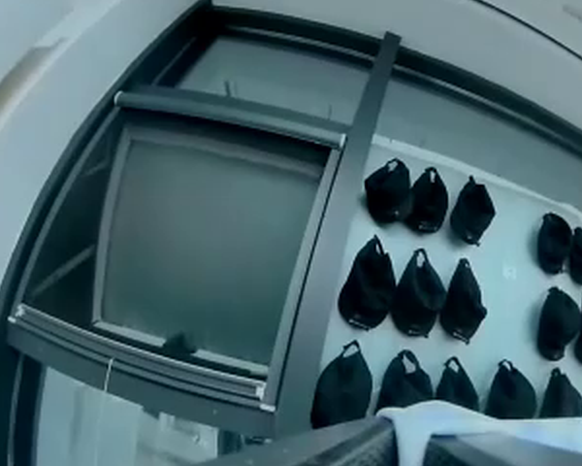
### Given the spot at pixel <517, 298> and the spot at pixel <476, 117>, return the one closer to the camera. Answer in JSON.
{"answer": "spot at pixel <517, 298>"}

### Quick one: depth of the spot at pixel <274, 334> in mm? Roughly is fine. Answer in JSON.
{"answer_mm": 926}

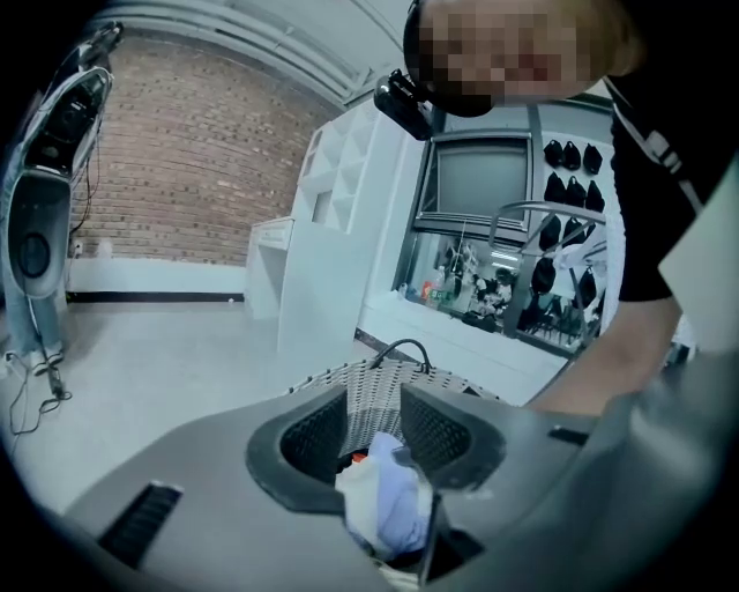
### Given the spot at pixel <298, 156> and the spot at pixel <371, 254>, return the one closer to the camera. Answer in JSON.
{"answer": "spot at pixel <371, 254>"}

### Quick one: depth of the spot at pixel <330, 340> in mm? Roughly is fine. Answer in JSON.
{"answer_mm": 1129}

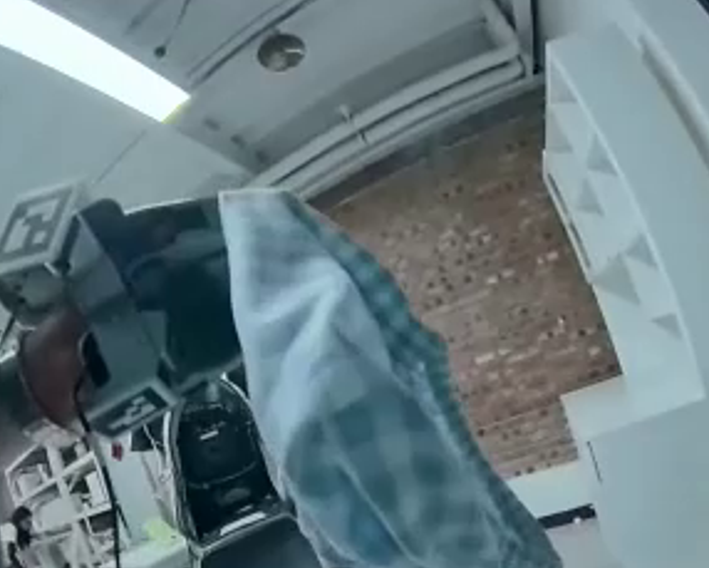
### Given the spot at pixel <521, 477> and the spot at pixel <184, 271>, return the one closer to the camera. Answer in JSON.
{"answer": "spot at pixel <184, 271>"}

### Quick one: depth of the spot at pixel <442, 254> in mm? Roughly is fine. Answer in JSON.
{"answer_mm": 2230}

